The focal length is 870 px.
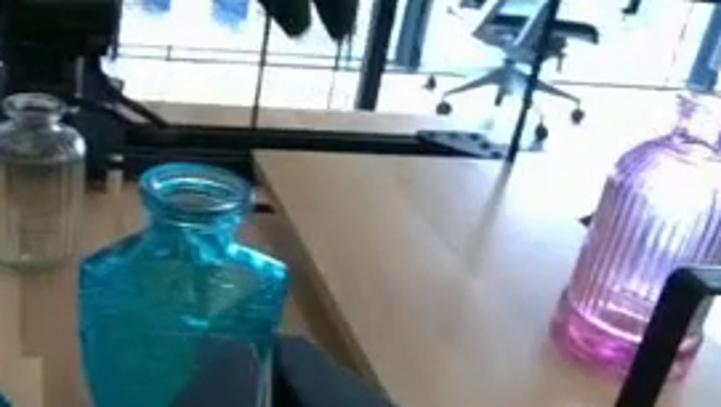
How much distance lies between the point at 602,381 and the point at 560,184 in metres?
0.253

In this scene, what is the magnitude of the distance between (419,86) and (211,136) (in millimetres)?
3119

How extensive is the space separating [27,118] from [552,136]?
336.6 centimetres

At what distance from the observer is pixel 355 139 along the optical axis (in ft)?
2.432

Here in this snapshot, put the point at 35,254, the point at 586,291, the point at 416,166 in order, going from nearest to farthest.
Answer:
1. the point at 586,291
2. the point at 35,254
3. the point at 416,166

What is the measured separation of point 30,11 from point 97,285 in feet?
0.930

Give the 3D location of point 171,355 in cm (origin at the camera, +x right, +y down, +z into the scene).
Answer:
(-7.5, 6.0, 33.2)

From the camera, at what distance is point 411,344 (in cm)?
42.5

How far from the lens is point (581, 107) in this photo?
3988 mm

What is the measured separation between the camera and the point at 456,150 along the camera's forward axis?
29.66 inches

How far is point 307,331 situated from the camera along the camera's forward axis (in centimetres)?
49.4

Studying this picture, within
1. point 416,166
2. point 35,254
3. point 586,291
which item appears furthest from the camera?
point 416,166

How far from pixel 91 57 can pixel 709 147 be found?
0.400 m

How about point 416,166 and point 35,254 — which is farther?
point 416,166

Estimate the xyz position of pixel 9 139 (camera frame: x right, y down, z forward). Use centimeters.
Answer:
(-20.0, -3.7, 46.6)

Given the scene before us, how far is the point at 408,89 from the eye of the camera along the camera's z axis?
3.748m

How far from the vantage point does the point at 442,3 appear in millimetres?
3691

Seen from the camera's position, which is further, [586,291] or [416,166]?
[416,166]

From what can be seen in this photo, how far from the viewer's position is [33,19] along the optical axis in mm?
545

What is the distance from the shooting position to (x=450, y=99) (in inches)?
149.38

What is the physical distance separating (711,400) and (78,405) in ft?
0.969

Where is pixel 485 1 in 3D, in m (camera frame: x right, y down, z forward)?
(0.483, -0.826, 3.733)
